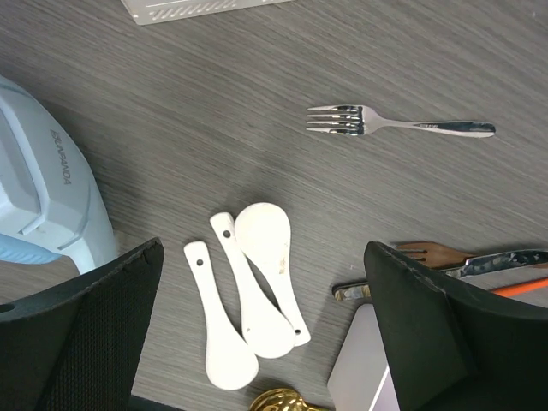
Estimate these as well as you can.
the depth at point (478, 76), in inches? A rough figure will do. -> About 11 in.
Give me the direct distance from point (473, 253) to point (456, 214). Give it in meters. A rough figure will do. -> About 0.04 m.
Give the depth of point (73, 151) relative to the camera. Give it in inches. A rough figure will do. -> About 8 in.
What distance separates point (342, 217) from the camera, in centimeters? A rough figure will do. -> About 29 cm.
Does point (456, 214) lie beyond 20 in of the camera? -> No.
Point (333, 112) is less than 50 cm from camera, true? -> Yes.
